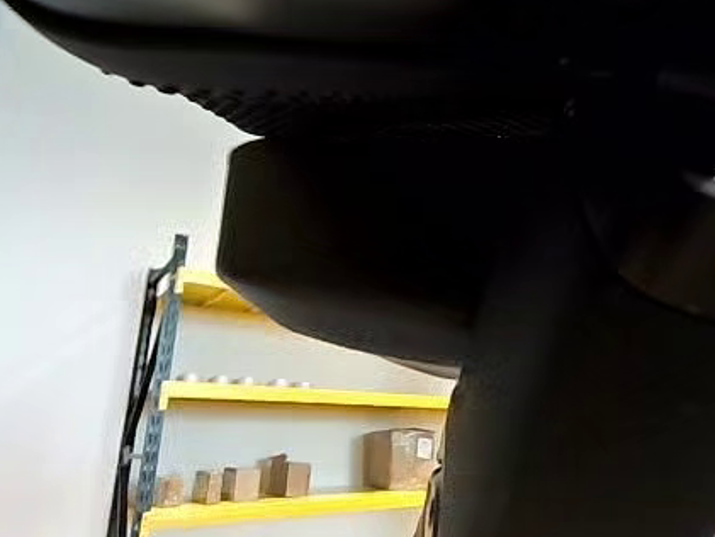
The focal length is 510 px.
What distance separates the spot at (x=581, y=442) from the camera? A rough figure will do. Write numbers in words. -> Six centimetres.
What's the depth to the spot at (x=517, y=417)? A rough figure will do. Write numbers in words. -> Six centimetres.
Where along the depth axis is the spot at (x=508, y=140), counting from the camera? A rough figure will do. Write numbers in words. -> Six centimetres.
